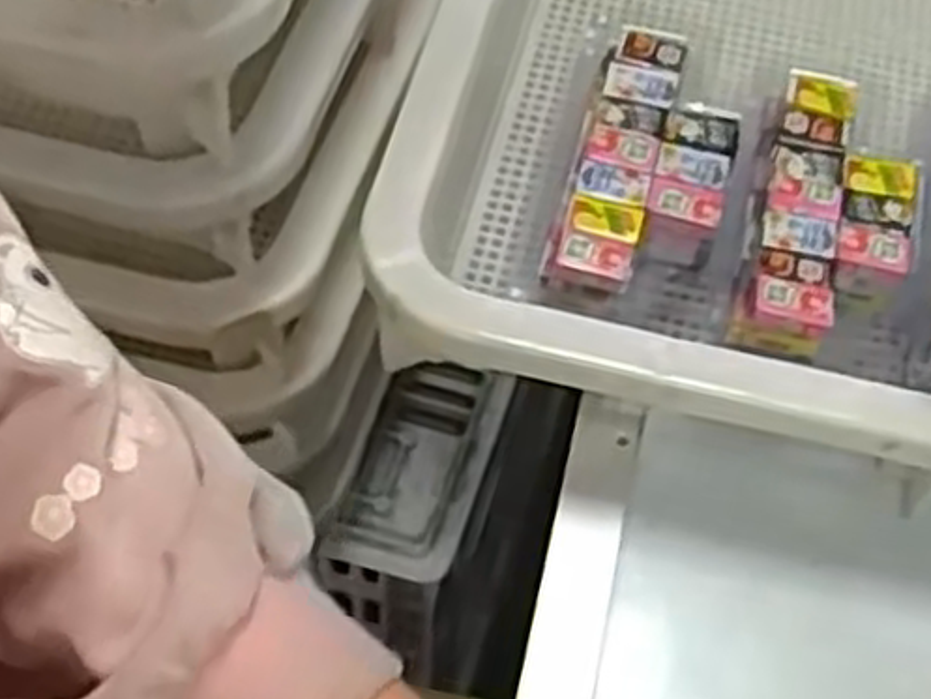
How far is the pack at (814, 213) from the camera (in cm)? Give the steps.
Endpoints: (849, 80), (798, 359)
Actual span: about 10.0 cm
Span in pixels = sqrt((849 - 798)^2 + (359 - 80)^2) = 284 px
Focal length: about 1280 px
Distance from the camera = focal length * actual span / span in pixels = 1280 * 10.0 / 284 = 45.1 cm
